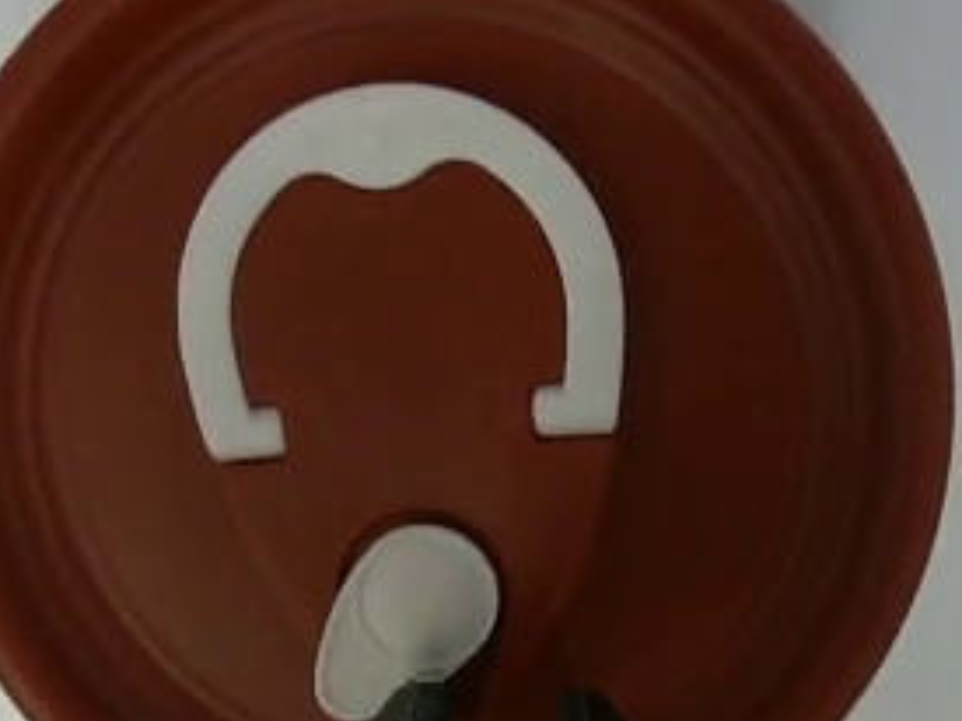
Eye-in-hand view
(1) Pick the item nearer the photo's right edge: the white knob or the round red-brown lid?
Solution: the round red-brown lid
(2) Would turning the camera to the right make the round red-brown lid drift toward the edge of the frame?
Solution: no
